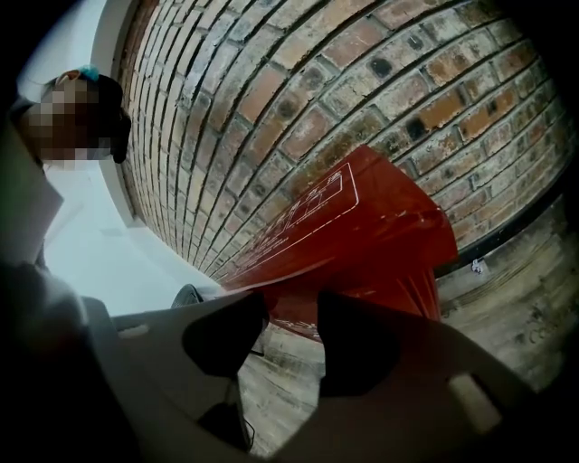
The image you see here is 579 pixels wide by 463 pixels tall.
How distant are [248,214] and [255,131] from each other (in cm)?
23.5

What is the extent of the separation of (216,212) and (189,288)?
87.1 cm

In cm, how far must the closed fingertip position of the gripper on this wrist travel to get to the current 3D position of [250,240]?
41.2

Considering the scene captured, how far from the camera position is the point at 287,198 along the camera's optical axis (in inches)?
12.87

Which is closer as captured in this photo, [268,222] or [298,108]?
[298,108]

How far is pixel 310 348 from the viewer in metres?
0.553

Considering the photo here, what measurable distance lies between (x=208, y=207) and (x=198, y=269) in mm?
923

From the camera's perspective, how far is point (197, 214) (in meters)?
0.490

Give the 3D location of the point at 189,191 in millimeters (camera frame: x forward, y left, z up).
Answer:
(414, 363, 122)

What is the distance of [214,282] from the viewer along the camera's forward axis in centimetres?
110.7

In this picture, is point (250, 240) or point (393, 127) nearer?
point (393, 127)

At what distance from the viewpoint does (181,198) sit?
45.7 centimetres

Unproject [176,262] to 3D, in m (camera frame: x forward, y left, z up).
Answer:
(0.971, 1.003, -0.330)

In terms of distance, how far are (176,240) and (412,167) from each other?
1178 millimetres

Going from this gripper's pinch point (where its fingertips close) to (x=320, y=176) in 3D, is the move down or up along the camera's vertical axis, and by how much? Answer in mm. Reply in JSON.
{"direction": "up", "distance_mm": 153}

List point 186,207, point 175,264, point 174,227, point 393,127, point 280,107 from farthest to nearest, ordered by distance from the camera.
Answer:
point 175,264, point 174,227, point 186,207, point 280,107, point 393,127

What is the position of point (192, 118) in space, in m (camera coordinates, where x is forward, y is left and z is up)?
(0.244, 0.247, 0.267)

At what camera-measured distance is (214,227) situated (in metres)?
0.506

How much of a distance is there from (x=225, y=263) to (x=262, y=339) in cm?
63.2

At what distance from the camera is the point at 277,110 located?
206 mm

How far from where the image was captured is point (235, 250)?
1.895 feet

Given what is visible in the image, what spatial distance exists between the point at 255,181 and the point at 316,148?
163 mm

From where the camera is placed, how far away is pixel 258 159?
0.922ft

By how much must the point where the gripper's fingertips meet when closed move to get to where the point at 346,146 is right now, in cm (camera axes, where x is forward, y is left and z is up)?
(11.0, -10.8, 19.5)

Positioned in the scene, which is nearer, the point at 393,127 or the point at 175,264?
the point at 393,127

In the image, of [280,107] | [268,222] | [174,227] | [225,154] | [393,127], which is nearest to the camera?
[393,127]

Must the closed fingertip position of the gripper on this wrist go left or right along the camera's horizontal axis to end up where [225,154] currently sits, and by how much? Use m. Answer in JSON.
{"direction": "left", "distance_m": 0.152}
